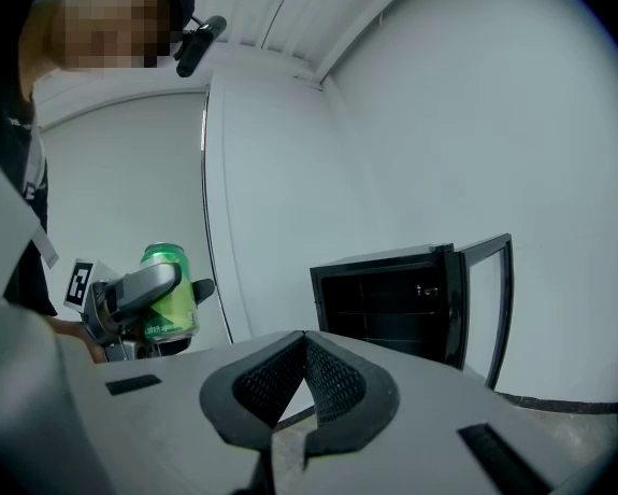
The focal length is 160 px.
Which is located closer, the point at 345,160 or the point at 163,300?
the point at 163,300

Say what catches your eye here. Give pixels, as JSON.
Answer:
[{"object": "black mini fridge", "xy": [388, 305]}]

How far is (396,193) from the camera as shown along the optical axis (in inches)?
38.78

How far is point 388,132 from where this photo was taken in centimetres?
93.8

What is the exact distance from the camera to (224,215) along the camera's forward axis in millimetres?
750

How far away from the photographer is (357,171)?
45.86 inches

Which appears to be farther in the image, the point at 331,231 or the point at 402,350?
the point at 331,231

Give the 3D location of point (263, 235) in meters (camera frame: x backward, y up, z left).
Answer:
(-0.840, 0.067, 0.239)

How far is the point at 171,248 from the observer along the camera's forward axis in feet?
0.542

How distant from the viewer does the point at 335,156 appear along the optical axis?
116.2 cm

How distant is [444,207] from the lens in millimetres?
768

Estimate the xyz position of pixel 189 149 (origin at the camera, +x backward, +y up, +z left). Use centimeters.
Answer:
(-85.7, 67.9, 80.1)

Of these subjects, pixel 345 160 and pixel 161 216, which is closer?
pixel 161 216

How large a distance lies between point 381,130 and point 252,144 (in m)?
0.886

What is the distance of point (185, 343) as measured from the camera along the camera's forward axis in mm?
164

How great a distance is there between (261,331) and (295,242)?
1.698 feet

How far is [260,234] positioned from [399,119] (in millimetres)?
1161

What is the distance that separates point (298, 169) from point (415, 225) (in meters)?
0.822
